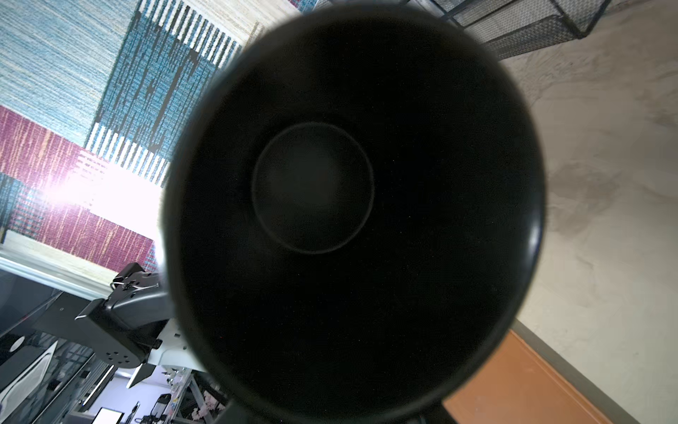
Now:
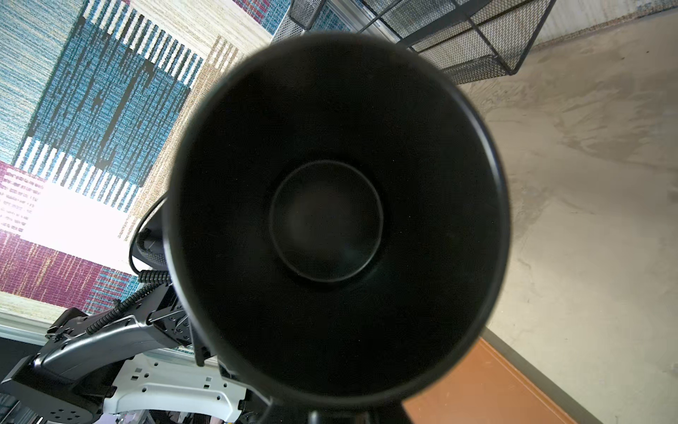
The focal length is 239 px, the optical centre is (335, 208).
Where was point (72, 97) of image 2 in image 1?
[130, 86]
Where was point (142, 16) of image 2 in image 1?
[188, 7]
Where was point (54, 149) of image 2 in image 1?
[116, 134]
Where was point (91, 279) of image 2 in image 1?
[144, 251]
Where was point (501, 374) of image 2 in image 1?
[547, 385]
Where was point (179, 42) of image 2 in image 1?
[220, 31]
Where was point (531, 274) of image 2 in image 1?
[593, 274]
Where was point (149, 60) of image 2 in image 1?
[194, 50]
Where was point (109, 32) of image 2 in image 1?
[160, 24]
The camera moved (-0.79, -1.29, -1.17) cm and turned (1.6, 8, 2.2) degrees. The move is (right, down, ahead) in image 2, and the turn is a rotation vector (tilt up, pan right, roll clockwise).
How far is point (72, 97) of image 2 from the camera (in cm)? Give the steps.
In image 1: (130, 86)
Lens distortion: small, but non-square pixels can throw off triangulation
Depth ≈ 50.2 cm
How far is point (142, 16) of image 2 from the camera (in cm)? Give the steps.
In image 1: (188, 7)
Lens distortion: small, but non-square pixels can throw off triangulation
Depth ≈ 50.5 cm
